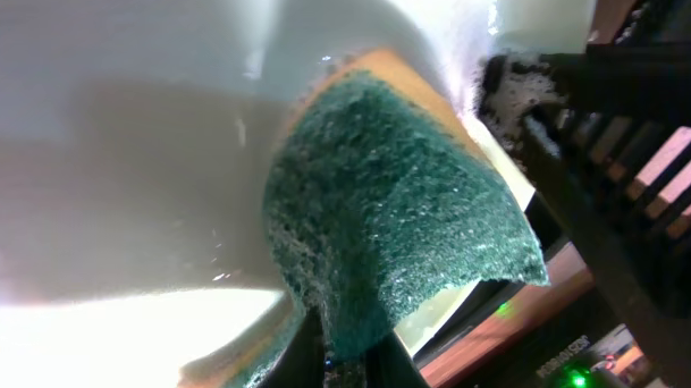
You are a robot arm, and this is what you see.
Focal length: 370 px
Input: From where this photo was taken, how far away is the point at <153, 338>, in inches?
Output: It's about 3.3 inches away.
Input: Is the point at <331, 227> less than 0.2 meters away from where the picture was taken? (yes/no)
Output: yes
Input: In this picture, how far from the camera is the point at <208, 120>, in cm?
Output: About 6.1 centimeters.
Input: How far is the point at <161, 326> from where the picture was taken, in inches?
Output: Looks like 3.2 inches.
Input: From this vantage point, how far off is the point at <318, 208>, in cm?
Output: Close to 7.3 centimeters.
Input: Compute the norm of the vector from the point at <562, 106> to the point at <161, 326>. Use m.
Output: I'd say 0.100 meters.
